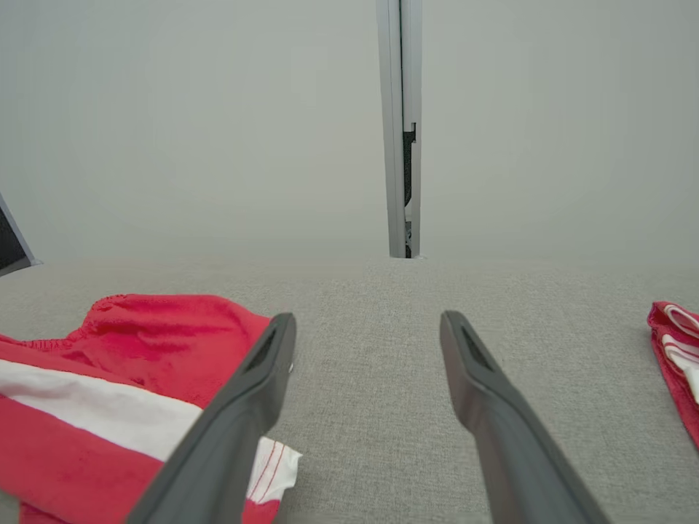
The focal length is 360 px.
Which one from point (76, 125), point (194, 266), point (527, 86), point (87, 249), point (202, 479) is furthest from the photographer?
point (87, 249)

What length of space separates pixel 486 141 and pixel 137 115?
2.253 feet

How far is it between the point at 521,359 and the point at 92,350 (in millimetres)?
336

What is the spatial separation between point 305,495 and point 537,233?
0.673 m

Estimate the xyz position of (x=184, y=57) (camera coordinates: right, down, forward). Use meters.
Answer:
(-0.304, -0.375, 0.693)

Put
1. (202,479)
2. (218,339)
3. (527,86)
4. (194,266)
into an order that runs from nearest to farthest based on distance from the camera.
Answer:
(202,479) → (218,339) → (194,266) → (527,86)

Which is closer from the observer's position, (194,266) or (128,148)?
(194,266)

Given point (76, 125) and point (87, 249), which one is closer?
point (76, 125)

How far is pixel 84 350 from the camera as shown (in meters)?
0.279

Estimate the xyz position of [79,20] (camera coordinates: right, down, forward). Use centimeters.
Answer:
(-50.5, -45.0, 69.7)

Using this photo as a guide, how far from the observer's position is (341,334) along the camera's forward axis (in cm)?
31.1

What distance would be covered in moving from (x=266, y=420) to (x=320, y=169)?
68.6cm

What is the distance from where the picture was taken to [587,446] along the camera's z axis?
19.7 centimetres

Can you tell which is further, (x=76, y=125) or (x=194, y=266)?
(x=76, y=125)

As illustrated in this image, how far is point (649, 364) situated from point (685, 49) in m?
0.576

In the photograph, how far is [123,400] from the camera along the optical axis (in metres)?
0.205

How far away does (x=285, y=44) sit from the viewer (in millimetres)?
655

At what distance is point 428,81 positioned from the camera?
2.107 feet

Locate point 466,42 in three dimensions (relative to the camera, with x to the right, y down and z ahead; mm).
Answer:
(192, -360, 606)

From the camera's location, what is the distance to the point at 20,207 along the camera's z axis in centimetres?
90.5

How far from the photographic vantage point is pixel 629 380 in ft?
0.786

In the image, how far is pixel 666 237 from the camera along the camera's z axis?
64.9cm

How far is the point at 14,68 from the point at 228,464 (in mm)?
1051
